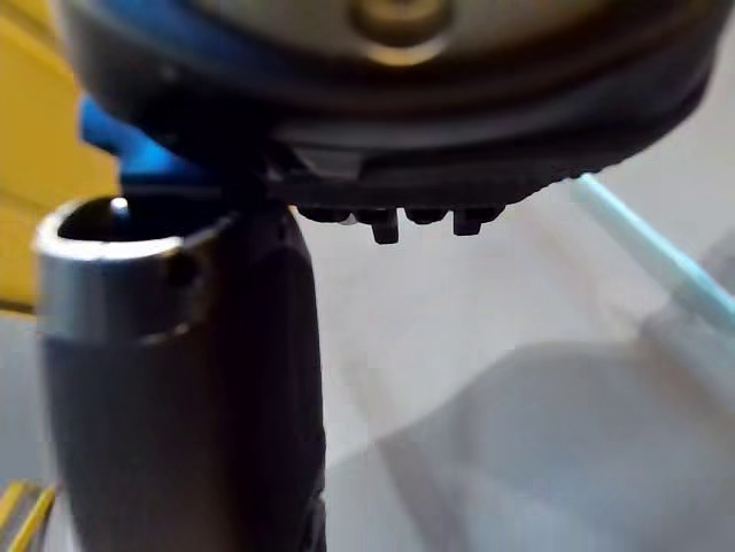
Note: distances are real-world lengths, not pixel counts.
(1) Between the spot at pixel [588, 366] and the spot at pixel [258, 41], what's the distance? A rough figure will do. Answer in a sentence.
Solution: The distance of the spot at pixel [588, 366] from the spot at pixel [258, 41] is about 0.22 meters.
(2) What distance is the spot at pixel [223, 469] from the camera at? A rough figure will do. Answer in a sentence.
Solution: Seen from the camera, the spot at pixel [223, 469] lies at a depth of 0.06 meters.
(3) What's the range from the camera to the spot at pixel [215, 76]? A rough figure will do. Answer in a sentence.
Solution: The camera sees the spot at pixel [215, 76] at a depth of 0.05 meters.
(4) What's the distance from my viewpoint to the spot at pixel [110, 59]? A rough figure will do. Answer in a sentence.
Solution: The depth at the spot at pixel [110, 59] is 0.05 meters.
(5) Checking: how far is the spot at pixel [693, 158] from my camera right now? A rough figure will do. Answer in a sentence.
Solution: The range from the camera to the spot at pixel [693, 158] is 0.20 meters.
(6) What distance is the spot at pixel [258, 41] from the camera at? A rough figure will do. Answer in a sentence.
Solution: The depth at the spot at pixel [258, 41] is 0.04 meters.
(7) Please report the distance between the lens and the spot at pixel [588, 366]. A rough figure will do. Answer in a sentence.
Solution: The estimated depth of the spot at pixel [588, 366] from the camera is 0.20 meters.
